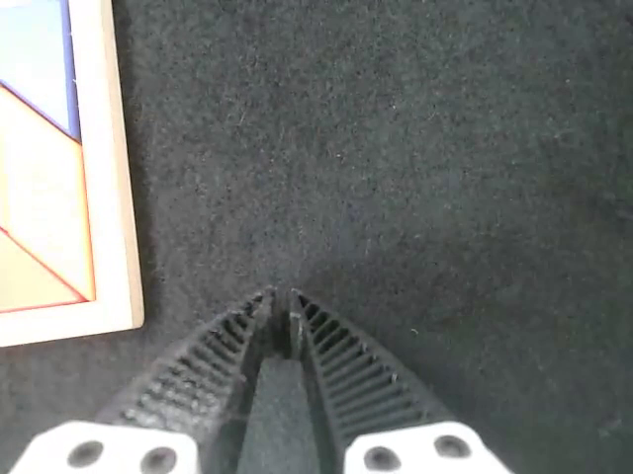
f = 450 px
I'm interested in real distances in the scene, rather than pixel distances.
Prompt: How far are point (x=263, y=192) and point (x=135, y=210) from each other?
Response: approximately 42 mm

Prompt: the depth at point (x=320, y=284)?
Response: approximately 139 mm

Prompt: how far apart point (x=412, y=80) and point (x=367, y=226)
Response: approximately 48 mm

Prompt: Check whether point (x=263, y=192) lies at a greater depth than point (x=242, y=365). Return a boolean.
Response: true

